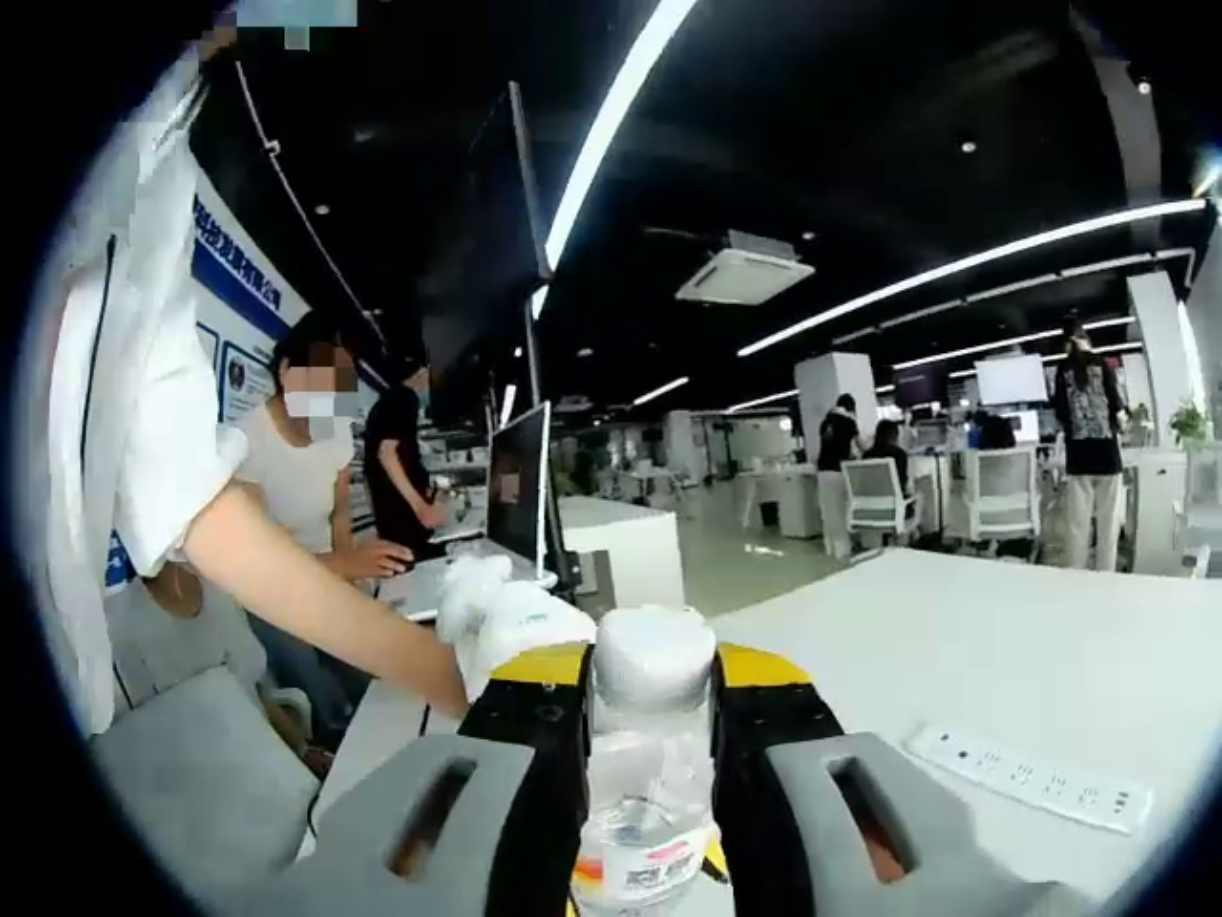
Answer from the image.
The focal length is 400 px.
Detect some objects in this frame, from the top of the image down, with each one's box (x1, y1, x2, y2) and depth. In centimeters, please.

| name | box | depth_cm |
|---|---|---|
| ceiling air conditioner | [676, 231, 813, 306] | 288.8 |
| computer monitor | [894, 365, 947, 409] | 277.2 |
| computer monitor | [487, 401, 550, 575] | 61.1 |
| computer monitor | [913, 420, 947, 451] | 273.6 |
| white office chair | [842, 458, 922, 539] | 251.3 |

